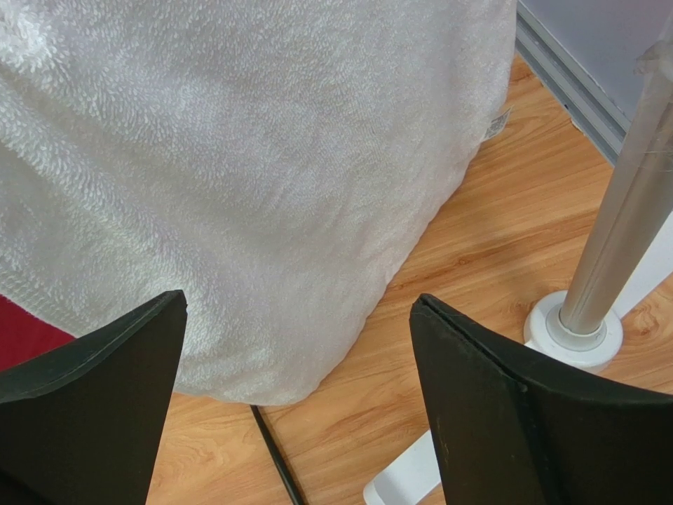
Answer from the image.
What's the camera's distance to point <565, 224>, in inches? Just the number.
15.3
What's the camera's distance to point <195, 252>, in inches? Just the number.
7.0
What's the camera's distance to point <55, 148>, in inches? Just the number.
4.7
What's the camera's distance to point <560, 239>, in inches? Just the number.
15.1
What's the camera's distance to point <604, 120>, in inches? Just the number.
18.1
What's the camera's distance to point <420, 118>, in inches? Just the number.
10.8
